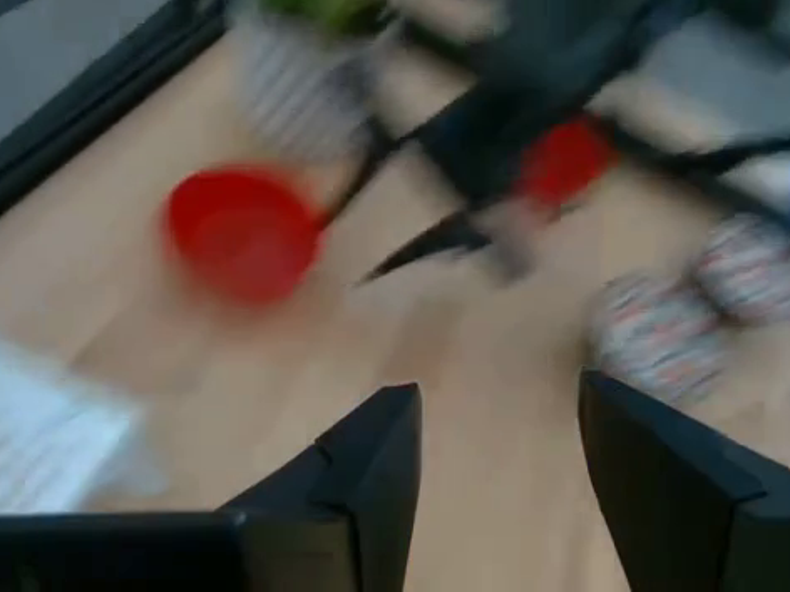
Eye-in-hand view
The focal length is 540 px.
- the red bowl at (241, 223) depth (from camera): 456 millimetres.
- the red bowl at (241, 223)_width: 105 millimetres.
